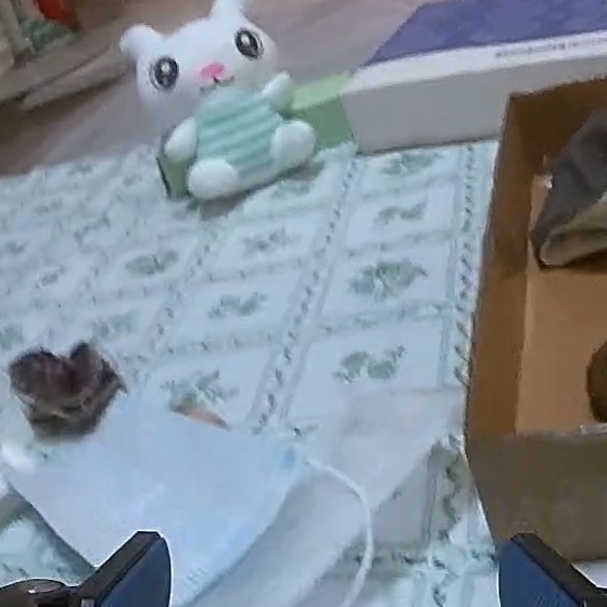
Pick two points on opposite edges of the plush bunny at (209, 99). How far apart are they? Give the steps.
Physical span ≈ 11.2 cm
Edges: (157, 122), (279, 69)
Apparent span = sqrt((279 - 157)^2 + (122 - 69)^2) = 133 px
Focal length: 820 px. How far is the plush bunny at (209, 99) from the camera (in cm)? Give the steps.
Depth = focal length * physical span / apparent span = 820 * 11.2 / 133 = 69.1 cm
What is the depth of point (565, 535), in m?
0.28
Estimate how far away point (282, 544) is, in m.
0.30
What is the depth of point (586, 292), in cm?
41.4
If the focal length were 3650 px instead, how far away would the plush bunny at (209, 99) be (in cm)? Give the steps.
Depth = focal length * physical span / apparent span = 3650 * 11.2 / 133 = 307.4 cm
